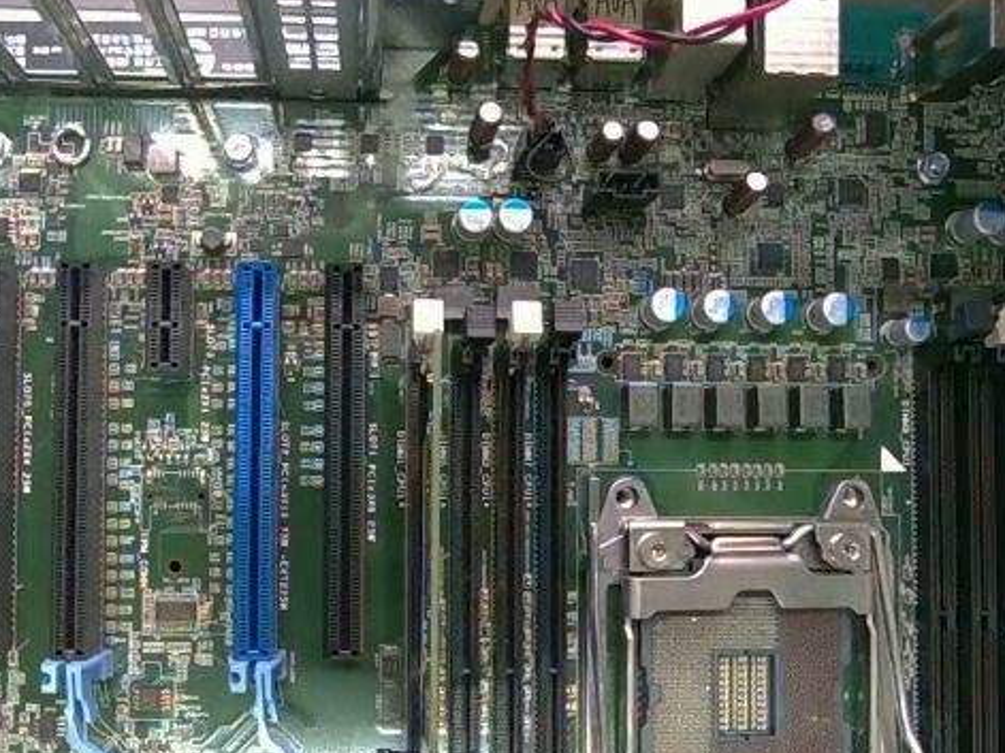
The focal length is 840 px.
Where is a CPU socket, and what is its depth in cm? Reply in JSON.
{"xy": [750, 732], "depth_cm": 19.9}
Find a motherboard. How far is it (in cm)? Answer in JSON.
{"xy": [272, 444], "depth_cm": 19.4}
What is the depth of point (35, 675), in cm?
19.6
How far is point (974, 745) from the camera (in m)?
0.201
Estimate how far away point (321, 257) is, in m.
0.201
